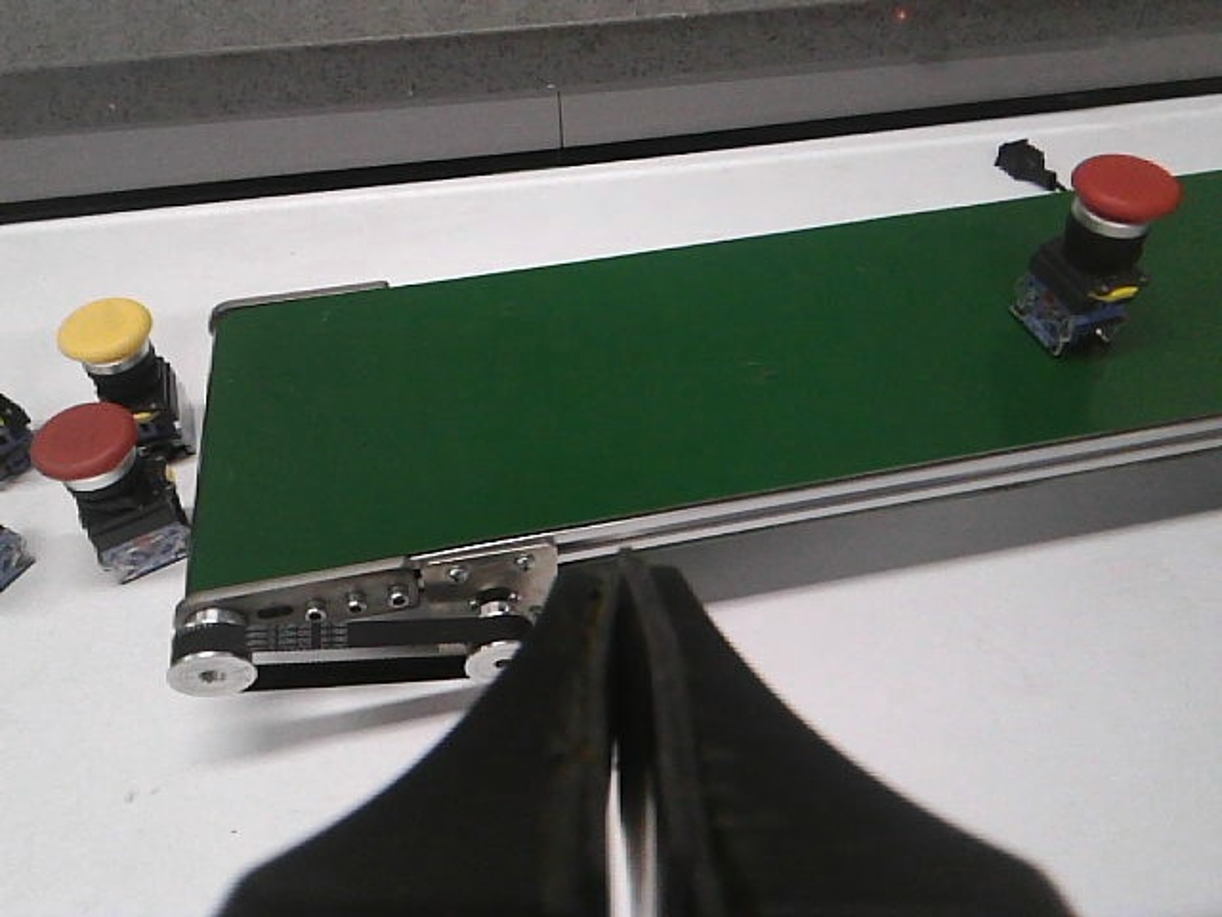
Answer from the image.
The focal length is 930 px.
**Question:** Would the yellow button at x=107, y=329 be cut away before the middle if you cropped the photo bit by bit from its right side?
**Answer:** No.

**Question:** Rotate this picture by 180°. Which side is the red button at x=1121, y=190 on relative to the green conveyor belt at x=482, y=409, right or left?
**Answer:** Left.

**Question:** Suppose the image were accidentally flipped top-to-bottom. On which side of centre would the red button at x=1121, y=190 then be, left or right?
**Answer:** Right.

**Question:** A person stands in front of the camera, facing it. Which of their hands, left or right, is farther from the yellow button at x=107, y=329?
**Answer:** Left.

